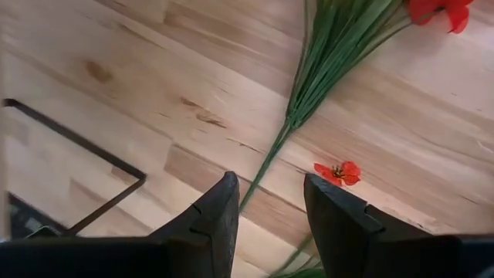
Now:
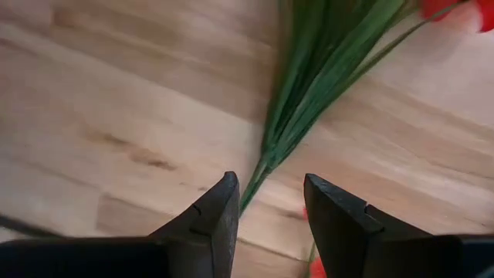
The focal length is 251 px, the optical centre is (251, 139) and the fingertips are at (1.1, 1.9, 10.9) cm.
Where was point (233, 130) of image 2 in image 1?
[269, 100]
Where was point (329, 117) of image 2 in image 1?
[340, 95]
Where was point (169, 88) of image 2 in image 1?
[228, 68]
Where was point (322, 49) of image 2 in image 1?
[332, 40]
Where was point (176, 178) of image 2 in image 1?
[225, 134]
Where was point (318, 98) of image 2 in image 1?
[328, 76]
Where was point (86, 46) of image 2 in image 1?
[180, 37]
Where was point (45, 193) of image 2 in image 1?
[137, 138]
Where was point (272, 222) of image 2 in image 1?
[292, 178]
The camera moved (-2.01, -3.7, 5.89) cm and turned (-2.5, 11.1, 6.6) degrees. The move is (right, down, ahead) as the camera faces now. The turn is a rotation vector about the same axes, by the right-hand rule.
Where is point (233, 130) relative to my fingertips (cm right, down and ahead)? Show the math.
Same point in image 1: (269, 100)
Lens distortion: small
With the camera's turn undone = (269, 100) rotated by (2.5, -11.1, -6.6) degrees = (215, 89)
Disparity in y = 89 - 130 = -41 px
Pixels from centre = 89 - 139 = -50 px
Depth = (focal length · move down - pixels from centre · move ahead) / disparity = (251 · (-3.7) - (-50) · 5.89) / (-41) = (-928.7 - (-294.5)) / (-41) = -634.2 / (-41) = 15.5 cm
Right of the camera = (x - centre x) · depth / focal length = (233 - 251) · 15.5 / 251 = -1.1 cm
Down from the camera = (y - centre y) · depth / focal length = (130 - 139) · 15.5 / 251 = -0.6 cm
Offset = (right, down, depth) - fingertips = (-1.1, -0.6, 15.5) - (1.1, 1.9, 10.9) = (-2.2, -2.5, 4.6) cm
Would closing now pinch that exact spot? no
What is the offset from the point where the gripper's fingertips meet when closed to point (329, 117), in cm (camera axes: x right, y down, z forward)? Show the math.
Same point in image 1: (340, 95)
Lens distortion: small
With the camera's turn undone = (340, 95) rotated by (2.5, -11.1, -6.6) degrees = (283, 79)
Disparity in x = 283 - 329 = -46 px
Pixels from centre = 283 - 251 = 32 px
Depth = (focal length · move right - pixels from centre · move ahead) / disparity = (251 · (-2.01) - 32 · 5.89) / (-46) = (-504.51 - 188.48) / (-46) = -692.99 / (-46) = 15.1 cm
Right of the camera = (x - centre x) · depth / focal length = (329 - 251) · 15.1 / 251 = 4.7 cm
Down from the camera = (y - centre y) · depth / focal length = (117 - 139) · 15.1 / 251 = -1.3 cm
Offset = (right, down, depth) - fingertips = (4.7, -1.3, 15.1) - (1.1, 1.9, 10.9) = (3.6, -3.2, 4.2) cm
Would closing now pinch that exact spot? no
